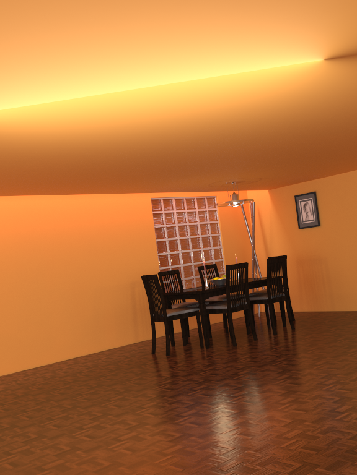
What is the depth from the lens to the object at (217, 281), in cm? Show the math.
Edges: (206, 283), (226, 281)
True size across the view ~ 22.3 cm
Size in the image = sqrt((226 - 206)**2 + (283 - 281)**2) = 20 px
Focal length ~ 550 px
Depth = focal length * true size / size in the image = 550 * 22.3 / 20 = 613.2 cm
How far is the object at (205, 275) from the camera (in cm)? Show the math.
Edges: (204, 259), (207, 288)
True size across the view ~ 31.0 cm
Size in the image = sqrt((207 - 204)**2 + (288 - 259)**2) = 29 px
Depth = focal length * true size / size in the image = 550 * 31.0 / 29 = 587.9 cm
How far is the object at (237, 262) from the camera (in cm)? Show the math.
Edges: (235, 253), (239, 281)
True size across the view ~ 32.5 cm
Size in the image = sqrt((239 - 235)**2 + (281 - 253)**2) = 28 px
Depth = focal length * true size / size in the image = 550 * 32.5 / 28 = 638.4 cm
